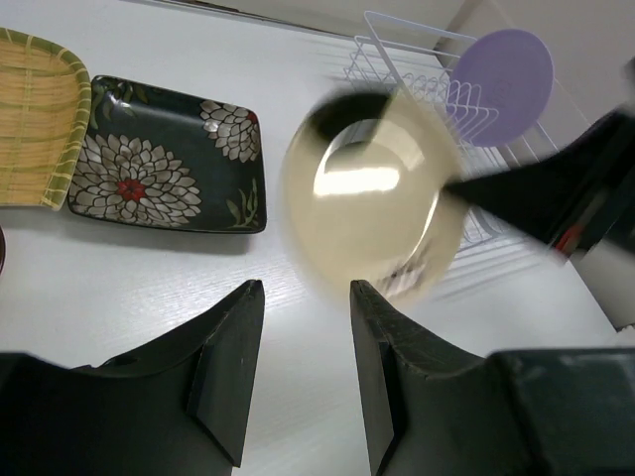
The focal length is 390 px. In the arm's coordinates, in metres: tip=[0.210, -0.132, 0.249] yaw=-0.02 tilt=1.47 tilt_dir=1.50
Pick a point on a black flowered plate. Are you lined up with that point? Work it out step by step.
Black flowered plate: pixel (171, 159)
Going straight down, the gripper lands at: (193, 400)
Offset right in the picture ≈ -0.068 m
Offset up in the picture ≈ 0.249 m
Picture right, in the arm's axes = (cos(yaw), sin(yaw)) = (cos(-0.02), sin(-0.02)) = (1.000, -0.020)
Picture up, in the arm's axes = (-sin(yaw), cos(yaw)) = (0.020, 1.000)
Move = offset right · picture right + offset up · picture up = -0.068 · (1.000, -0.020) + 0.249 · (0.020, 1.000) = (-0.063, 0.250) m
Target = tip + move = (0.210, -0.132) + (-0.063, 0.250) = (0.147, 0.118) m
Length of the move = √((-0.063)² + 0.250²) = 0.258 m
Lined up (within 0.02 m)? 0.258 ≥ 0.02, so no
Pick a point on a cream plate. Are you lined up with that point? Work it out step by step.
Cream plate: pixel (369, 215)
Going straight down, the gripper lands at: (193, 400)
Offset right in the picture ≈ 0.068 m
Offset up in the picture ≈ 0.089 m
Picture right, in the arm's axes = (cos(yaw), sin(yaw)) = (cos(-0.02), sin(-0.02)) = (1.000, -0.020)
Picture up, in the arm's axes = (-sin(yaw), cos(yaw)) = (0.020, 1.000)
Move = offset right · picture right + offset up · picture up = 0.068 · (1.000, -0.020) + 0.089 · (0.020, 1.000) = (0.070, 0.088) m
Target = tip + move = (0.210, -0.132) + (0.070, 0.088) = (0.280, -0.044) m
Length of the move = √(0.070² + 0.088²) = 0.112 m
Lined up (within 0.02 m)? 0.112 ≥ 0.02, so no
